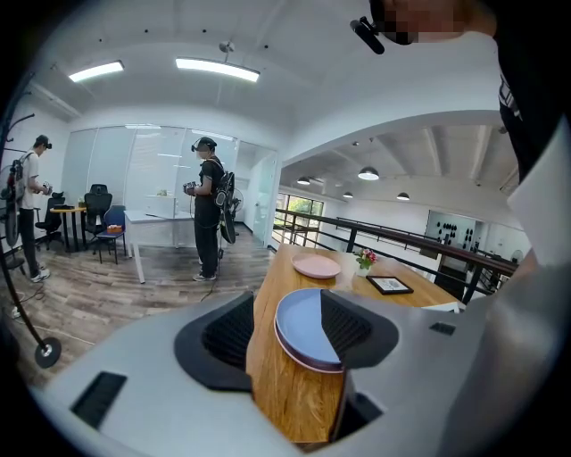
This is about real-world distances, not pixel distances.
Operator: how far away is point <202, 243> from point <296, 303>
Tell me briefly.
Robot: approx 4.9 feet
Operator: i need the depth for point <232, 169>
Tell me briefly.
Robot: Close to 8.3 feet.
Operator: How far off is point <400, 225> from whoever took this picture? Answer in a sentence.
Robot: I'd estimate 16.9 feet.
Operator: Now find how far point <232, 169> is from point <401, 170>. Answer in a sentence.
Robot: That's roughly 19.8 feet.
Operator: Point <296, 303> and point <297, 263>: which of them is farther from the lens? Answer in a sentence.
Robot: Point <297, 263> sits farther back.
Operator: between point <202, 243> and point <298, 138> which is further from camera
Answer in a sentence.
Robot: Point <298, 138> is further away.
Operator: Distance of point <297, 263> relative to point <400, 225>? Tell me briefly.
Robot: Just about 22.7 feet.
